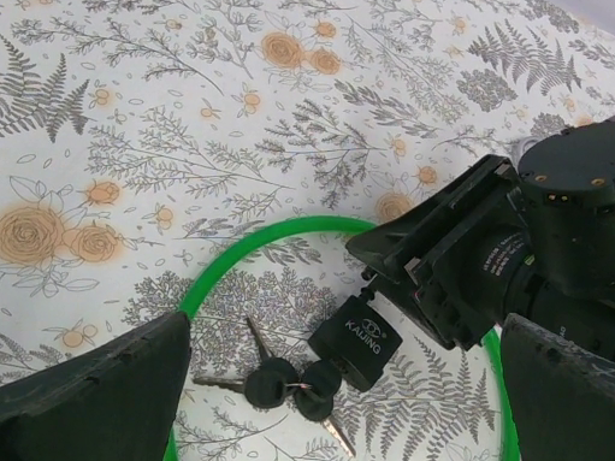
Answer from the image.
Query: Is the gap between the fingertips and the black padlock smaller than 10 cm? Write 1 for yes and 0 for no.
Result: 0
